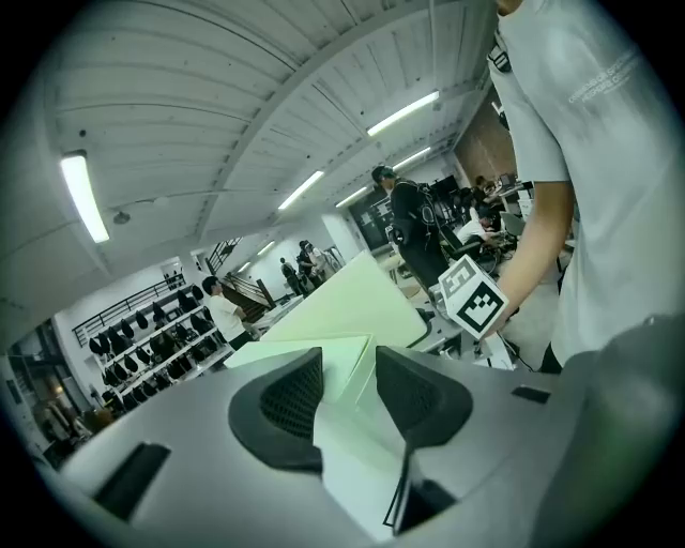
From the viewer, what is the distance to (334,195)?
466.6 centimetres

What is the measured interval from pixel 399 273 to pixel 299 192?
2.605 m

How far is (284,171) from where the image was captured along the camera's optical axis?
2.598 metres

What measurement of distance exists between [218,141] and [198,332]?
2.646 m

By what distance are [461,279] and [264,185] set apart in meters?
3.386

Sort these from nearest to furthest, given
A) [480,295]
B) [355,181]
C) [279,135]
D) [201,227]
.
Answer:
[480,295]
[279,135]
[201,227]
[355,181]

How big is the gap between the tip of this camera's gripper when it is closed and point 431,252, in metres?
0.993

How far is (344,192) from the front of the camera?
4.633 meters

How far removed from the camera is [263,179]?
2476 mm

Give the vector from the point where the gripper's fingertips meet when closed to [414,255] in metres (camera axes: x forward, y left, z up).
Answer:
(0.814, -0.413, 0.136)

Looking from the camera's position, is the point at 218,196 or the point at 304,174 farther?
the point at 304,174

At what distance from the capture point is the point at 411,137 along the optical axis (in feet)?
10.784

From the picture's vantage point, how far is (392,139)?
10.193 ft

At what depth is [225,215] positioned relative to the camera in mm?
2791

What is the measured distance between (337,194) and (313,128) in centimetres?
280.8

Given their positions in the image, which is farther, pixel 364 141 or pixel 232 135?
pixel 364 141

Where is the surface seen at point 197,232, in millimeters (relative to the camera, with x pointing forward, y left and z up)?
(2517, 2919, 718)

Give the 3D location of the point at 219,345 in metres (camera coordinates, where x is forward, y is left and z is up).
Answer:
(2.114, 2.036, -1.249)

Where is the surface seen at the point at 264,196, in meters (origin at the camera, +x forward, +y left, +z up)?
(3.046, 1.681, 1.533)

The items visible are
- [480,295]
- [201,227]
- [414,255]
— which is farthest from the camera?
[201,227]

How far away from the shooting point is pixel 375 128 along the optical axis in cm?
192.3

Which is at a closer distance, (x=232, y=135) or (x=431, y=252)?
(x=431, y=252)

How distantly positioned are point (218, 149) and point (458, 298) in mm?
2450

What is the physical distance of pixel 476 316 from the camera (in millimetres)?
164

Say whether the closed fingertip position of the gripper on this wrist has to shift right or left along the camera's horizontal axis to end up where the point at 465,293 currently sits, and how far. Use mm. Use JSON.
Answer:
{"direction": "right", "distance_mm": 139}

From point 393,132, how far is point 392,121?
4.156 feet
